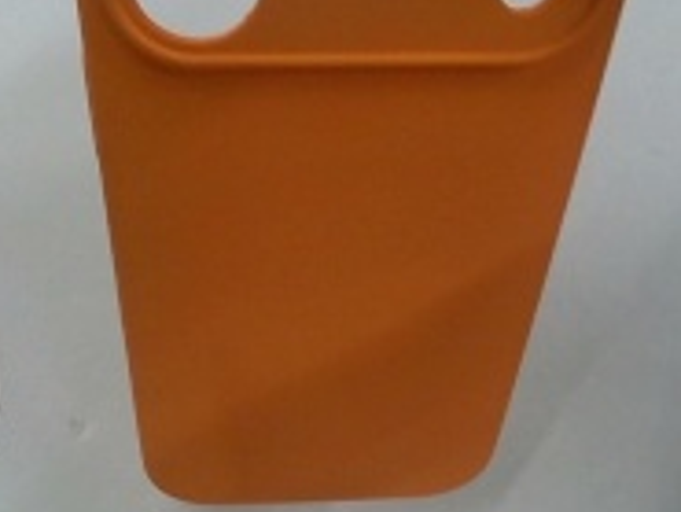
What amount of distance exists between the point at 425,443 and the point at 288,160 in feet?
0.24

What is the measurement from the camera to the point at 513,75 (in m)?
0.11

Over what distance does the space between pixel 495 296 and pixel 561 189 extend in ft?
0.07

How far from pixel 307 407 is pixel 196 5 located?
0.22 metres

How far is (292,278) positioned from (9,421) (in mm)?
110

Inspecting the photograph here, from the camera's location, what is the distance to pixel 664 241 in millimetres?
289

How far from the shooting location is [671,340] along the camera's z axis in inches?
10.31

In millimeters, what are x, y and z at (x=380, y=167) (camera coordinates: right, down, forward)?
(6, -13, 120)

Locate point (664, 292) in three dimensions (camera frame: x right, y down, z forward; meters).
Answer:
(0.108, 0.012, 0.274)

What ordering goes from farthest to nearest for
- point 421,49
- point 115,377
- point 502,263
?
point 115,377
point 502,263
point 421,49

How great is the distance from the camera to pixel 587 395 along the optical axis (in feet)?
0.79

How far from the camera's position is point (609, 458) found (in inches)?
9.08

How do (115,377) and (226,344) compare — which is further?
(115,377)

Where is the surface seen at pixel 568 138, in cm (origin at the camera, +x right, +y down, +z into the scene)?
(3.4, -1.8, 12.2)

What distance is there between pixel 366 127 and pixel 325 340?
42mm

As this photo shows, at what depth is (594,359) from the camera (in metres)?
0.25

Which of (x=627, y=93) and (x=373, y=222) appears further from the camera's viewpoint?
(x=627, y=93)

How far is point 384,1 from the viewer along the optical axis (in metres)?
0.11

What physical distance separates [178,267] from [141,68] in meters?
0.03

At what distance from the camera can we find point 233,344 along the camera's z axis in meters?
0.14

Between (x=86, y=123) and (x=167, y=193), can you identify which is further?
(x=86, y=123)

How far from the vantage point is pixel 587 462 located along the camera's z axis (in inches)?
9.00

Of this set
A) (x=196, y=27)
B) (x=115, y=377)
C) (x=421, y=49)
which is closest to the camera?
(x=421, y=49)
